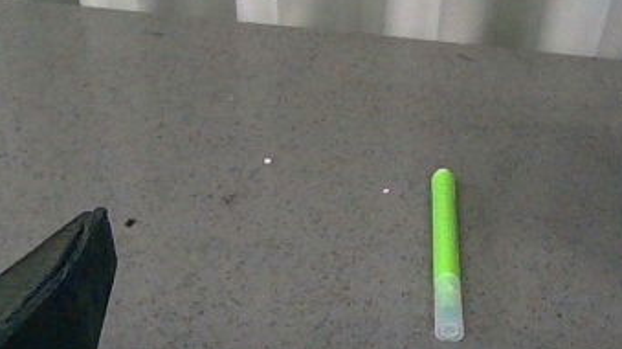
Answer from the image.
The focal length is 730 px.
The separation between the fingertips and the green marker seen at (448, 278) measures 13.3 in.
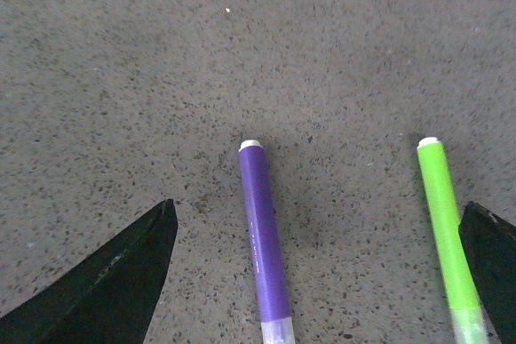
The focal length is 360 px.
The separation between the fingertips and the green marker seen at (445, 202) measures 5.1 in.
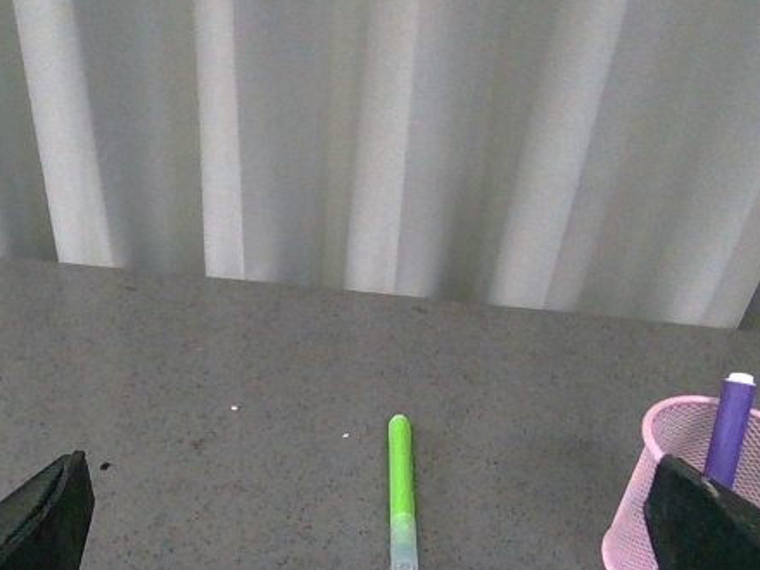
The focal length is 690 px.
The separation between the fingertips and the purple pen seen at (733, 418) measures 13.6 in.
